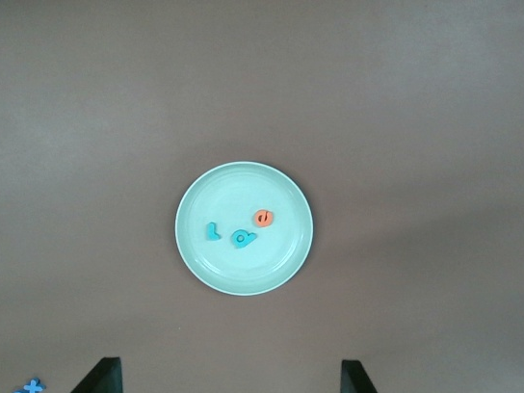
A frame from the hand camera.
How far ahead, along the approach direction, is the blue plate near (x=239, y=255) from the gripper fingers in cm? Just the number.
40.7
